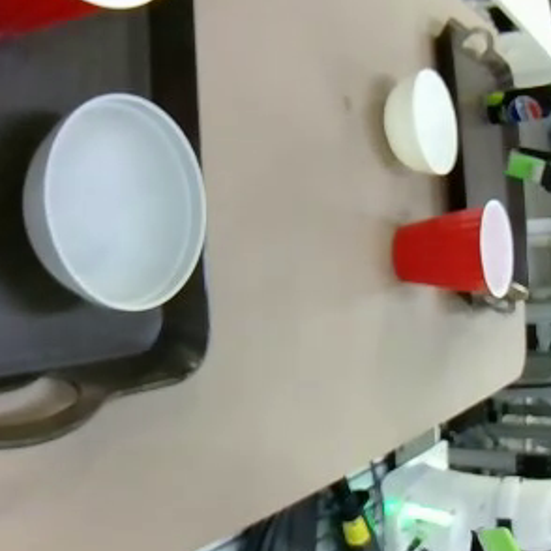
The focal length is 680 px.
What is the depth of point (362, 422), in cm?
66.8
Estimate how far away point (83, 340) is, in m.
0.399
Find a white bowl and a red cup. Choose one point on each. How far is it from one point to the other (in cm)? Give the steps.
White bowl: at (115, 188), depth ~ 38.7 cm
Red cup: at (460, 252), depth ~ 62.9 cm
Difference in the image plane ~ 28.1 cm
Depth difference = 62.9 - 38.7 = 24.2 cm
Total distance = sqrt(difference in the image plane**2 + depth difference**2) = sqrt(28.1**2 + 24.2**2) = 37.1 cm
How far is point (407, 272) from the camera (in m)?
0.697
